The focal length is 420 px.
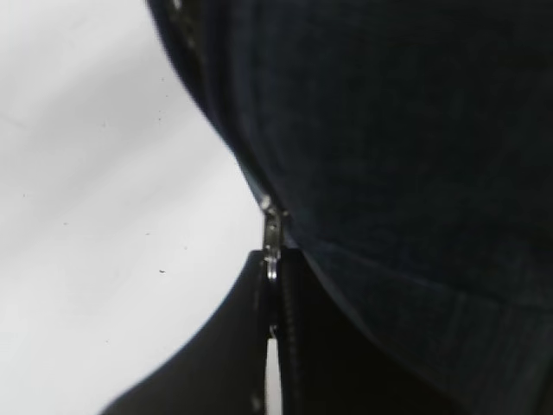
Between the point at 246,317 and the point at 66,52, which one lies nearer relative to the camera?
the point at 246,317

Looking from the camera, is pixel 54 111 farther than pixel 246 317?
Yes

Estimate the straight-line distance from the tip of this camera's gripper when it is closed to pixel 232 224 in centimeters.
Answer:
10.3

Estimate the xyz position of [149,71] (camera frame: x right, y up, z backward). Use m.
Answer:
(-0.094, 0.088, -0.312)

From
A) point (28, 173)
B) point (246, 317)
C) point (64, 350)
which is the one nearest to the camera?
point (246, 317)

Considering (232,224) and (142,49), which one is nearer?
(232,224)

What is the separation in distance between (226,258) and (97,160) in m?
0.12

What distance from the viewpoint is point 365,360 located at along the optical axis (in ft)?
0.23

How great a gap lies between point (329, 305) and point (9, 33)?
44.8cm

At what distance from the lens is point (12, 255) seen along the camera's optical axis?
239 mm

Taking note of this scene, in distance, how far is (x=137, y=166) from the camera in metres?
0.26

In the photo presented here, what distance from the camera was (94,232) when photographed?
23.6 centimetres

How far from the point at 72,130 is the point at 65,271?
0.11 m

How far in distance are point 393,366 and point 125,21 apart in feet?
1.22

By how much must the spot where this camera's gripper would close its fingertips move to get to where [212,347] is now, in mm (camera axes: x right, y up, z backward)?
(-10, -2, 47)

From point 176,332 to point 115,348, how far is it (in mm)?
29

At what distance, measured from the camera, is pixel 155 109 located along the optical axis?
0.29 m

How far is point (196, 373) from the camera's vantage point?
2.59 inches

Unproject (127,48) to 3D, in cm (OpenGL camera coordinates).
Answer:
(-11.9, 11.3, -33.6)

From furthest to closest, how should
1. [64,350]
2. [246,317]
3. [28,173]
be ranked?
[28,173]
[64,350]
[246,317]

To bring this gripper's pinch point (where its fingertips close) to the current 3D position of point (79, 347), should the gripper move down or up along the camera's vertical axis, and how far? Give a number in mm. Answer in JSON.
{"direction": "down", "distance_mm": 47}

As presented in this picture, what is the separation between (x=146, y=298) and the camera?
20.5 cm

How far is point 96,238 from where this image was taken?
0.767 ft

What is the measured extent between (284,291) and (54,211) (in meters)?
0.20

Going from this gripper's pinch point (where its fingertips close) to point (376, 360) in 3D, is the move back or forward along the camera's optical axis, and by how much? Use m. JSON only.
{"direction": "back", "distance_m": 0.051}

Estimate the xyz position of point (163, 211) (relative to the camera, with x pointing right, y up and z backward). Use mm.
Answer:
(-63, -11, -235)

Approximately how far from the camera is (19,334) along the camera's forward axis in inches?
8.27
